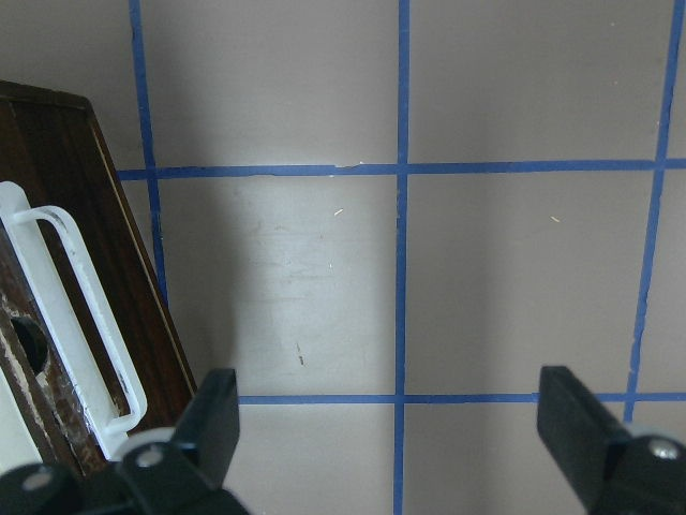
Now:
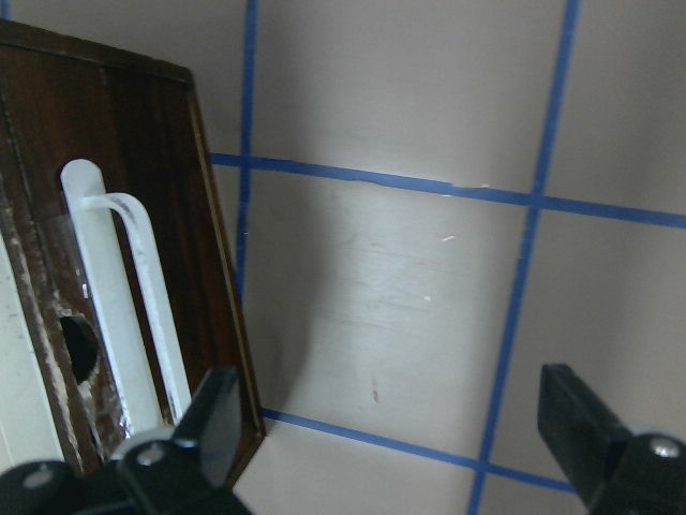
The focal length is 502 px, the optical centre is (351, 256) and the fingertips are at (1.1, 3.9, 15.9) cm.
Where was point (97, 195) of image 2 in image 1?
[26, 210]
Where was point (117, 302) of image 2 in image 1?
[57, 302]
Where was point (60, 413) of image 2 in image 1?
[24, 399]
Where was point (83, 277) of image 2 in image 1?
[24, 282]
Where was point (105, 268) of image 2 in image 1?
[42, 274]
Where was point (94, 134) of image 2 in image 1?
[13, 160]
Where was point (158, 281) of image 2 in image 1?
[93, 275]
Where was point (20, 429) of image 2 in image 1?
out of view
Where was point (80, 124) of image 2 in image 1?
[1, 152]
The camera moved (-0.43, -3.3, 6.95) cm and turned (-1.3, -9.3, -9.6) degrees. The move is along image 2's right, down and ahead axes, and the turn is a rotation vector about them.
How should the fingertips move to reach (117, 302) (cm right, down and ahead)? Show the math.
In image 1: (57, 302)
Lens distortion: small
Corrected for the turn = (57, 302) rotated by (1.3, 9.3, 9.6) degrees = (155, 248)
Disparity in y = 248 - 302 = -54 px
Pixels from centre = 248 - 256 = -8 px
Depth = (focal length × move down - pixels from centre × move ahead) / disparity = (502 × (-3.3) - (-8) × 6.95) / (-54) = (-1656.6 - (-55.6)) / (-54) = -1601 / (-54) = 29.6 cm
Right of the camera = (x - centre x) × depth / focal length = (117 - 351) × 29.6 / 502 = -13.8 cm
Down from the camera = (y - centre y) × depth / focal length = (302 - 256) × 29.6 / 502 = 2.7 cm
From the fingertips = (right, down, depth) - fingertips = (-13.8, 2.7, 29.6) - (1.1, 3.9, 15.9) = (-14.9, -1.2, 13.7) cm
Between the fingers? no
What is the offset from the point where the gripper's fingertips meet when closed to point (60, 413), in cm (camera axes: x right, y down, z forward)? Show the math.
In image 1: (24, 399)
Lens distortion: small
Corrected for the turn = (24, 399) rotated by (1.3, 9.3, 9.6) degrees = (115, 330)
Disparity in y = 330 - 413 = -83 px
Pixels from centre = 330 - 256 = 74 px
Depth = (focal length × move down - pixels from centre × move ahead) / disparity = (502 × (-3.3) - 74 × 6.95) / (-83) = (-1656.6 - 514.3) / (-83) = -2170.9 / (-83) = 26.2 cm
Right of the camera = (x - centre x) × depth / focal length = (60 - 351) × 26.2 / 502 = -15.2 cm
Down from the camera = (y - centre y) × depth / focal length = (413 - 256) × 26.2 / 502 = 8.2 cm
From the fingertips = (right, down, depth) - fingertips = (-15.2, 8.2, 26.2) - (1.1, 3.9, 15.9) = (-16.3, 4.3, 10.3) cm
Between the fingers? no
